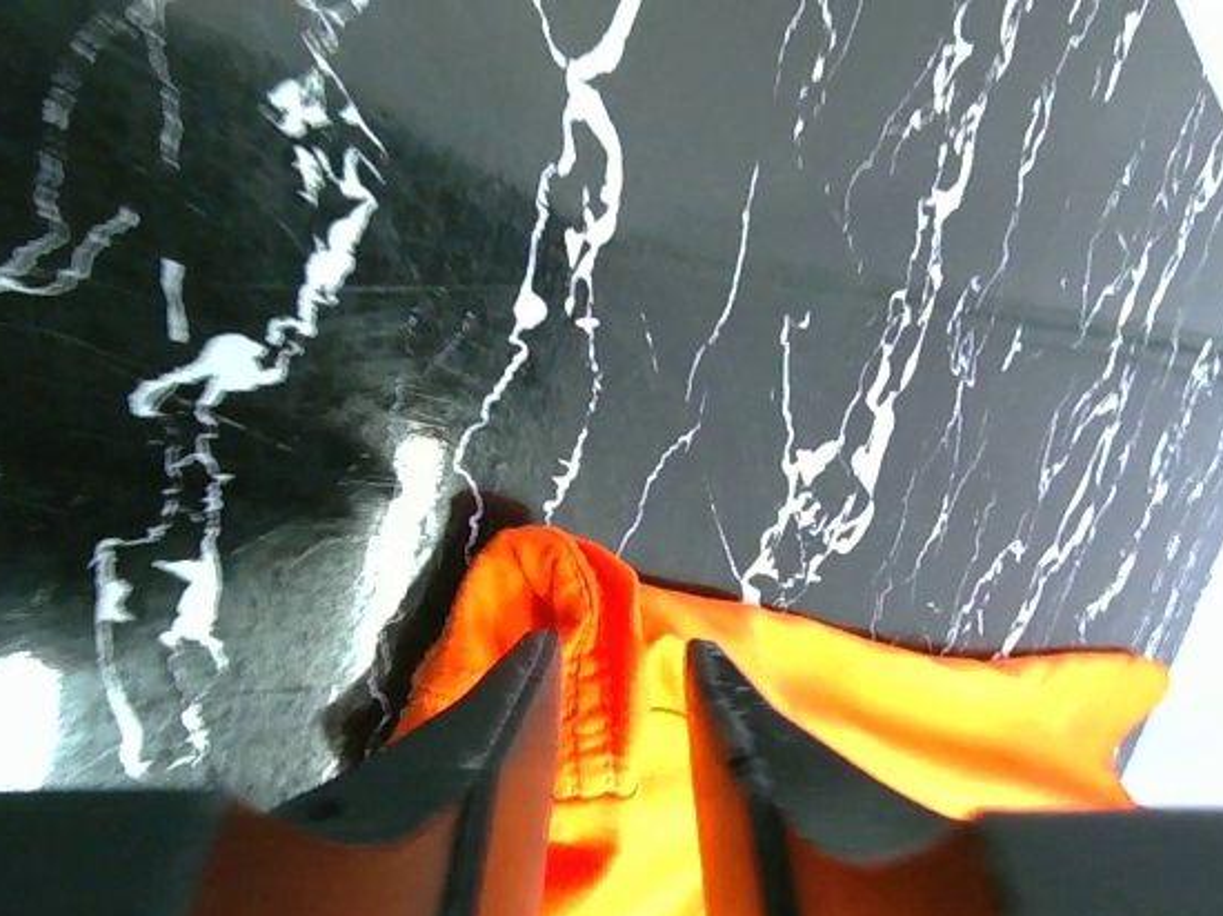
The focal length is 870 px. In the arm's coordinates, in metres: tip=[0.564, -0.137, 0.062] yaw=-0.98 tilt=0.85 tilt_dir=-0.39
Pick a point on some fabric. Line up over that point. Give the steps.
Fabric: at (963, 734)
Where the gripper would land: (516, 591)
Error right in the image ≈ 0.226 m
Error up in the image ≈ -0.149 m
Image right, in the arm's axes = (cos(yaw), sin(yaw)) = (cos(-0.98), sin(-0.98)) = (0.557, -0.830)
Image up, in the arm's axes = (-sin(yaw), cos(yaw)) = (0.830, 0.557)
Move = error right × image right + error up × image up = 0.226 × (0.557, -0.830) + (-0.149) × (0.830, 0.557) = (0.002, -0.271) m
Goal = tip + move = (0.564, -0.137) + (0.002, -0.271) = (0.566, -0.408) m
Distance to move = √(0.002² + (-0.271)²) = 0.271 m
Lined up before the move (within 0.02 m)? 0.271 ≥ 0.02, so no
